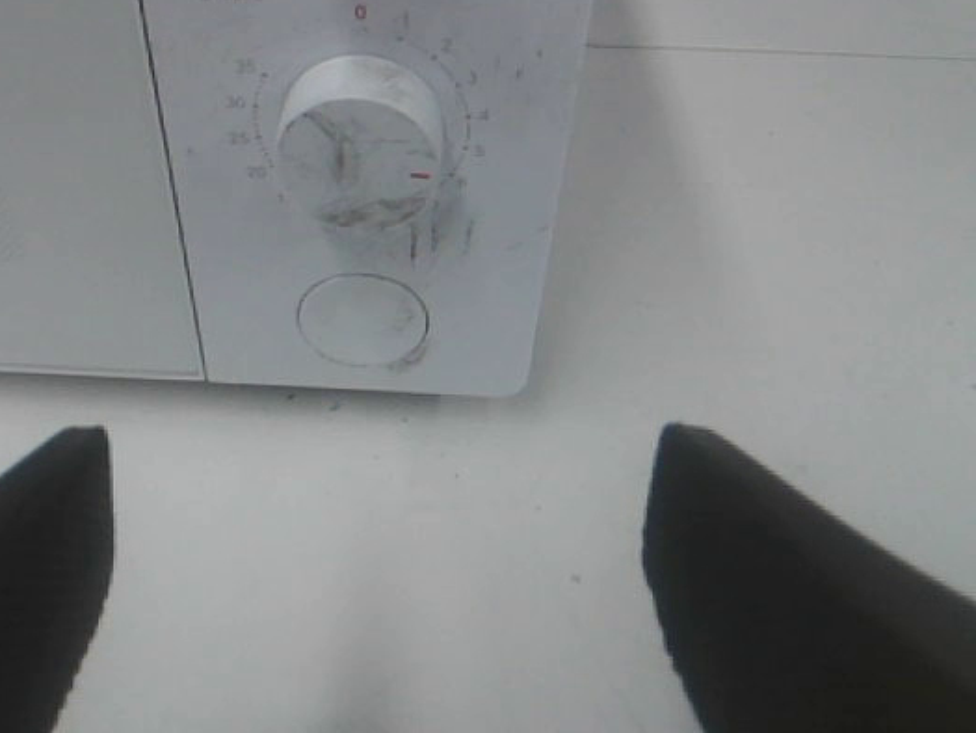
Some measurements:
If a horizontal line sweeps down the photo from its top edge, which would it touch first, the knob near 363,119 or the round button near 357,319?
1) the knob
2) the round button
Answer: 1
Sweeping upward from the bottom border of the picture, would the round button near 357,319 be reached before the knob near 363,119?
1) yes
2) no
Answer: 1
